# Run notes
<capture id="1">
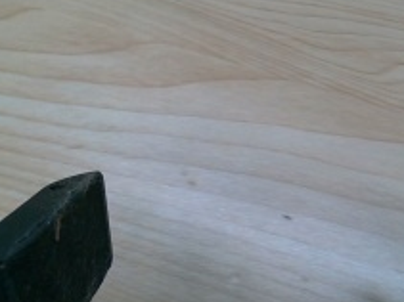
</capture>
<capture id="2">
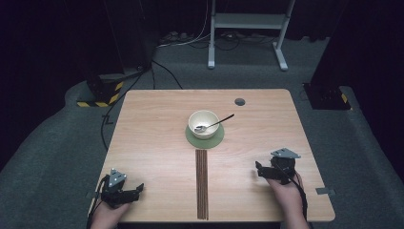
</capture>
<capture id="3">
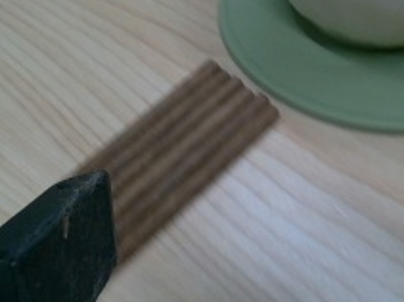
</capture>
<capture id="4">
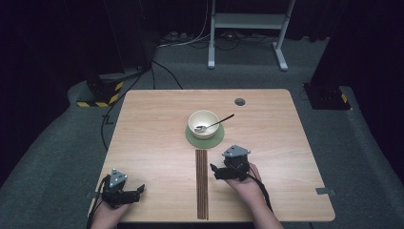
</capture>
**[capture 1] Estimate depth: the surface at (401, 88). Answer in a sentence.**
I'd estimate 151 millimetres.

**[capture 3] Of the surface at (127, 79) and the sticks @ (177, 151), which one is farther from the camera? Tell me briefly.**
The surface at (127, 79), by depth.

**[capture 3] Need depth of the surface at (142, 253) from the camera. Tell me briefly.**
Close to 145 millimetres.

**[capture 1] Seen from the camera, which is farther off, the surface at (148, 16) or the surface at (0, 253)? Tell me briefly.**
Farther: the surface at (148, 16)

